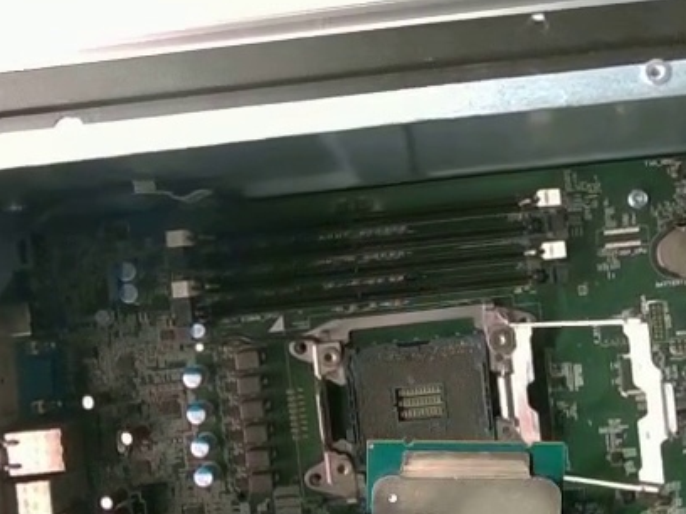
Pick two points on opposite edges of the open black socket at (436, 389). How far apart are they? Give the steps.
Actual span ≈ 6.2 cm
Endpoints: (346, 397), (493, 384)
Span in pixels = √((493 − 346)² + (397 − 384)²) = 148 px
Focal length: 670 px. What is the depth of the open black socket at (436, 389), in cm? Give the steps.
Depth = focal length × actual span / span in pixels = 670 × 6.2 / 148 = 28.1 cm
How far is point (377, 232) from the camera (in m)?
0.28
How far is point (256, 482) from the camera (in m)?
0.28
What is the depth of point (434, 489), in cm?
14.6
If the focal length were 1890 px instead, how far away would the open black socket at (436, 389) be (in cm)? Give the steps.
Depth = focal length × actual span / span in pixels = 1890 × 6.2 / 148 = 79.2 cm
